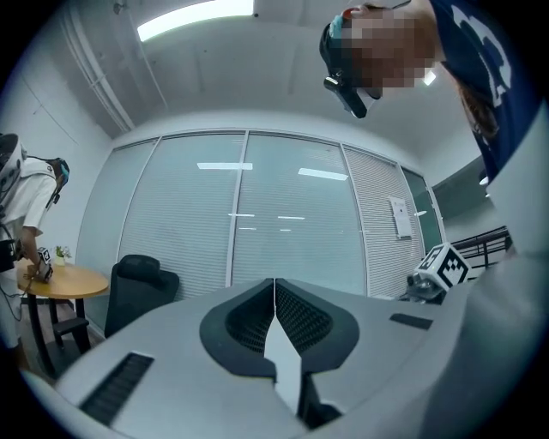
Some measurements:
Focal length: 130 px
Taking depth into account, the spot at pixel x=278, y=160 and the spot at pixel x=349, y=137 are 116.8 cm apart.
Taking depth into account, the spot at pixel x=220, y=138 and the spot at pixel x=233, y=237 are 107.4 cm apart.
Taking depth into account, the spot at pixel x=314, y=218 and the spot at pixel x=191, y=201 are 101.1 cm apart.
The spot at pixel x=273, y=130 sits 126.8 cm from the camera.
